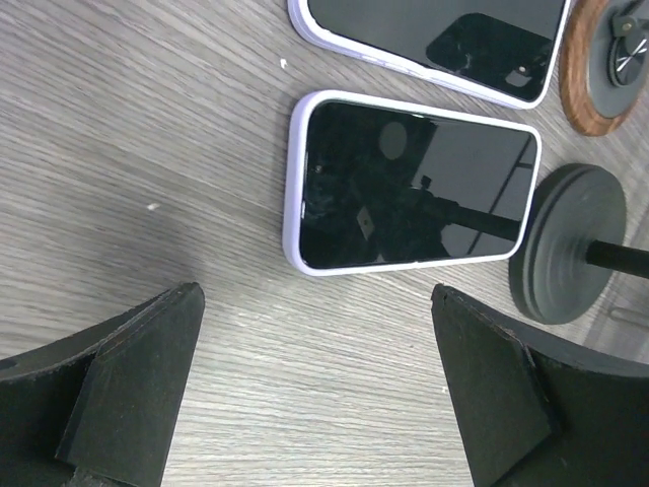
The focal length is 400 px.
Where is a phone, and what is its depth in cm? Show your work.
Location: (398, 185)
Edges: (405, 267), (417, 105)
Span in the image = sqrt((417 - 405)^2 + (267 - 105)^2) = 162 px
Actual span ≈ 7.4 cm
Distance = focal length * actual span / span in the image = 400 * 7.4 / 162 = 18.3 cm
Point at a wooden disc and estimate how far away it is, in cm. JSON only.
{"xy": [589, 122], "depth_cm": 24.7}
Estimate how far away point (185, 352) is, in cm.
13.2
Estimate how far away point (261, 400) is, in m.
0.182
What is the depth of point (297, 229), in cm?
15.9
